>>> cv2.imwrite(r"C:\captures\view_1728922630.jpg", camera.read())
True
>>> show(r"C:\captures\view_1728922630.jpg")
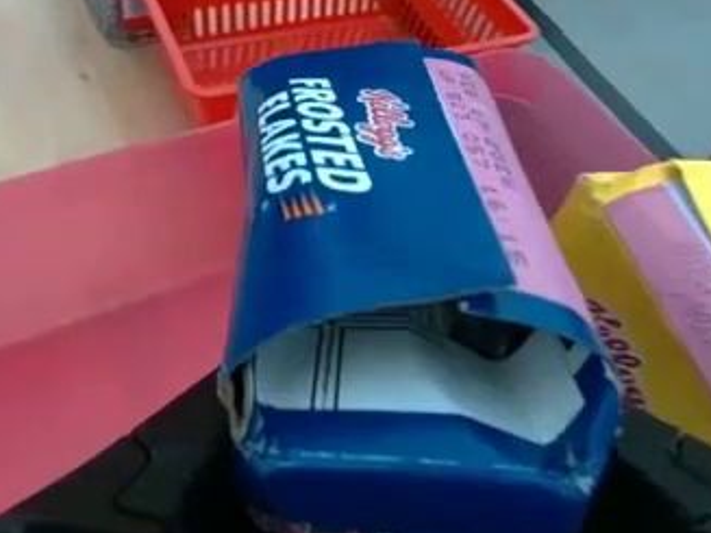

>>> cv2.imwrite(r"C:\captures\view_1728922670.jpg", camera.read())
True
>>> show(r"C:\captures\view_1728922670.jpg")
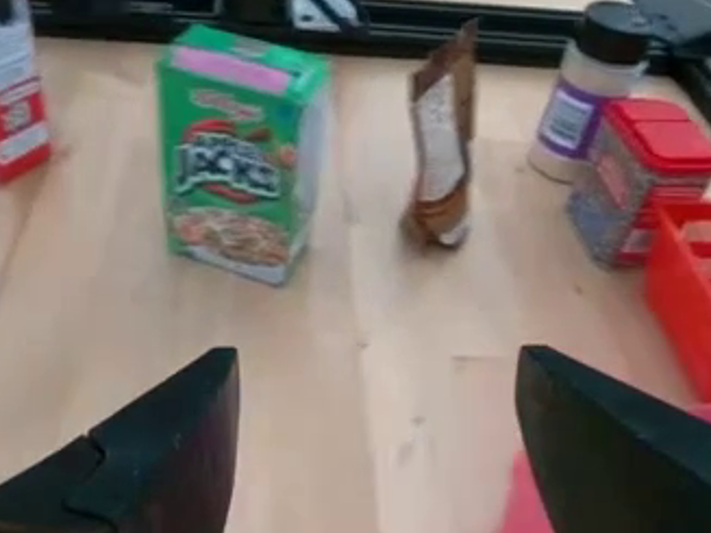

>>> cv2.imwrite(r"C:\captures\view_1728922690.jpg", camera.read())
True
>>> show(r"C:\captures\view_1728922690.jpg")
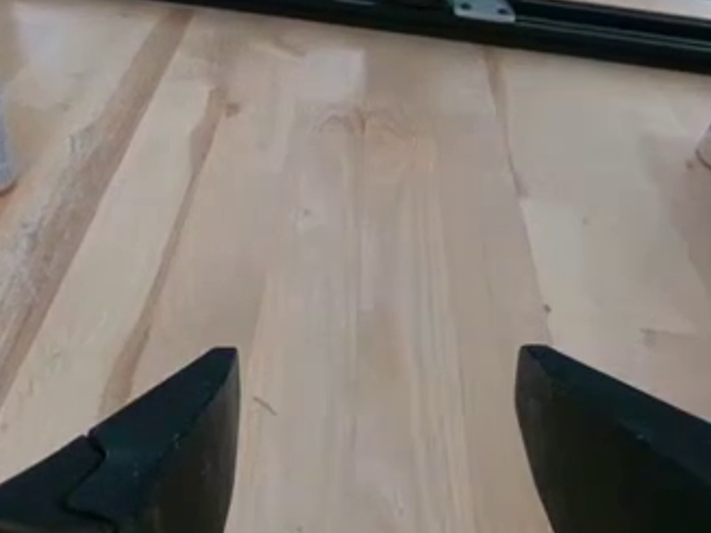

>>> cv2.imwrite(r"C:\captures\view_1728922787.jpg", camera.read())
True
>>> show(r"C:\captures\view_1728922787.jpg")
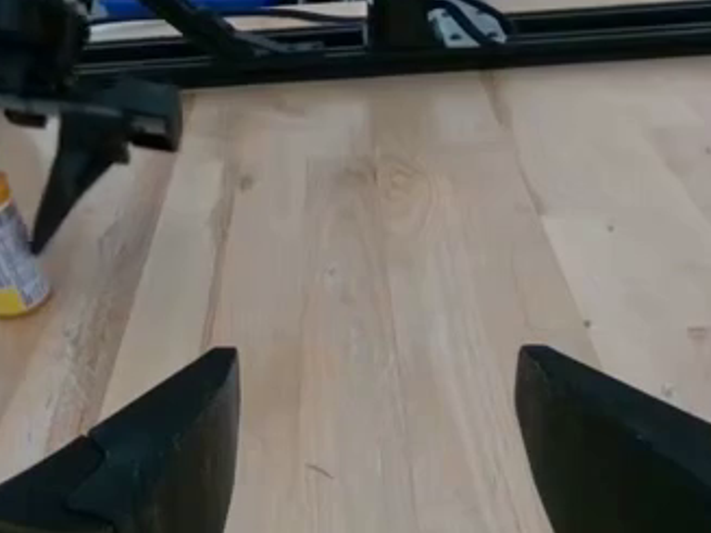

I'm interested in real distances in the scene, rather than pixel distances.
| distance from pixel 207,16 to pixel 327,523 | 432 mm. |
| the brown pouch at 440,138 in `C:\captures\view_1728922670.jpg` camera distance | 374 mm. |
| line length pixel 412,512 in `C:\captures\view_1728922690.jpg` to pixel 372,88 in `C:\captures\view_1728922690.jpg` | 325 mm. |
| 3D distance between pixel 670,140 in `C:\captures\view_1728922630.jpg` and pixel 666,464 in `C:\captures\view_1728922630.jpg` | 1853 mm. |
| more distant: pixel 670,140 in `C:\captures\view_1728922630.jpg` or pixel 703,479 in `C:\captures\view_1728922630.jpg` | Pixel 670,140 in `C:\captures\view_1728922630.jpg`. |
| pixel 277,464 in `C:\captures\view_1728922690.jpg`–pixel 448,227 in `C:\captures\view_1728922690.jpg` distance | 180 mm. |
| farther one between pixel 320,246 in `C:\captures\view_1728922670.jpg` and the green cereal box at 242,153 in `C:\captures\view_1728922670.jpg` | Pixel 320,246 in `C:\captures\view_1728922670.jpg`. |
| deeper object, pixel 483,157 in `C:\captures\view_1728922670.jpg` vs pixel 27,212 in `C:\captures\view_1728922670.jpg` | Pixel 483,157 in `C:\captures\view_1728922670.jpg`. |
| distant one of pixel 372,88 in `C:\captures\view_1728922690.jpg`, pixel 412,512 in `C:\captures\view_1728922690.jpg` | Pixel 372,88 in `C:\captures\view_1728922690.jpg`. |
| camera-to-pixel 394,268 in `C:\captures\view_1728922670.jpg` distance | 411 mm. |
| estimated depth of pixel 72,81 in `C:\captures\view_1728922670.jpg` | 503 mm. |
